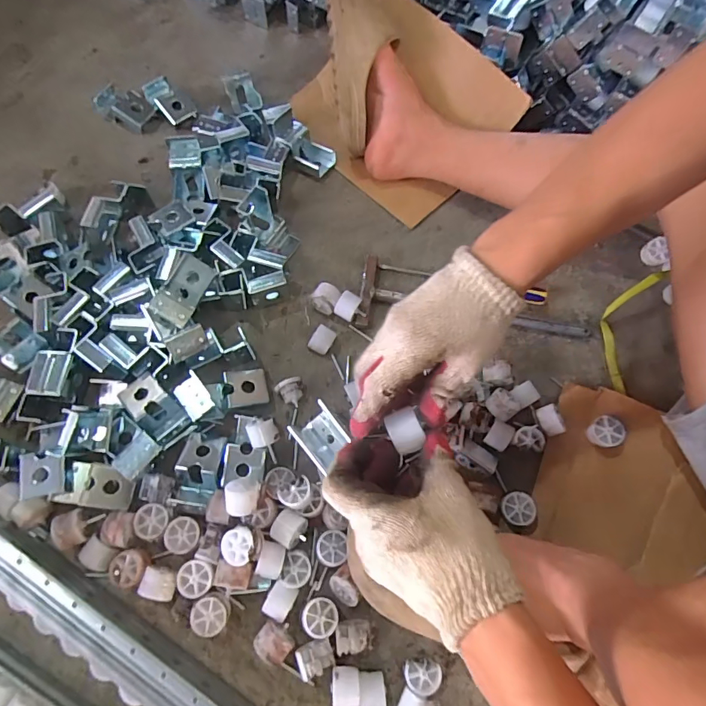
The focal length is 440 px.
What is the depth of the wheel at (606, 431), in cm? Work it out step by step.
Opposite edges: (585, 431), (626, 431)
True span ≈ 4.7 cm
Apparent span = 626 - 585 = 41 px
Distance = focal length * true span / apparent span = 440 * 4.7 / 41 = 50.4 cm
